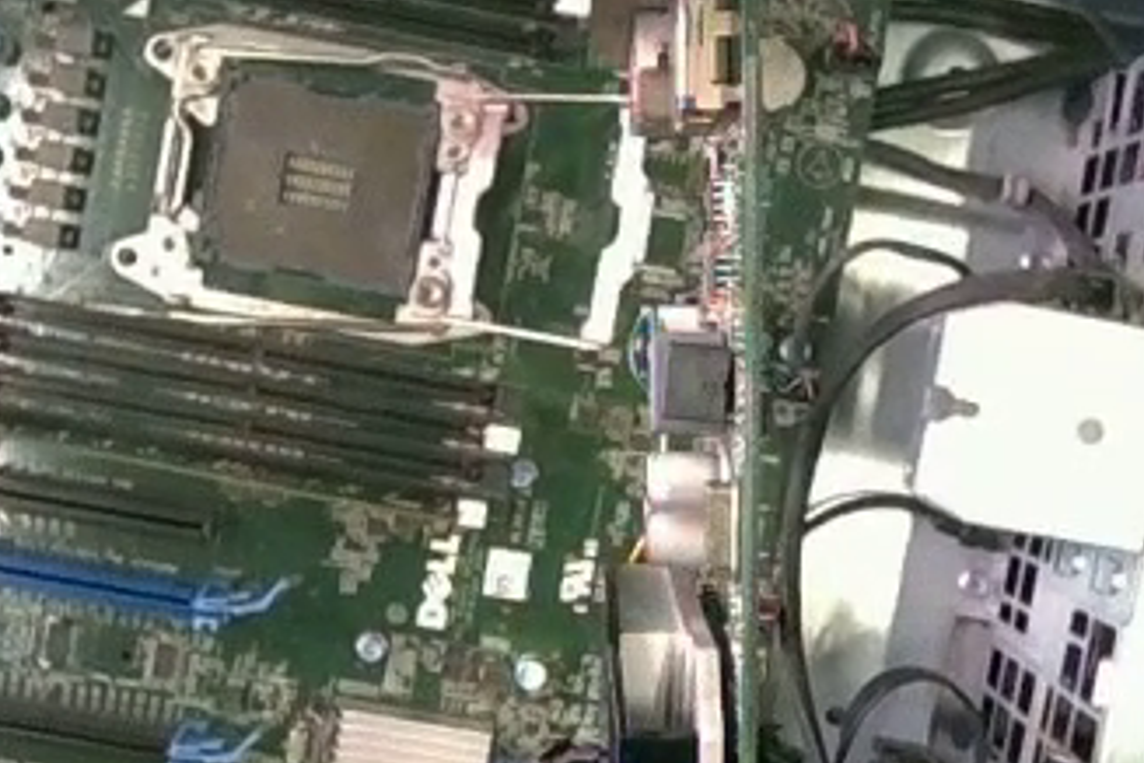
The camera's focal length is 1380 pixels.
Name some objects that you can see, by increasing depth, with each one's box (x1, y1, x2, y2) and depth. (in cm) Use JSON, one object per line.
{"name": "black cable", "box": [871, 46, 1113, 130], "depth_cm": 38.9}
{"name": "black cable", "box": [864, 140, 1099, 266], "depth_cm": 39.0}

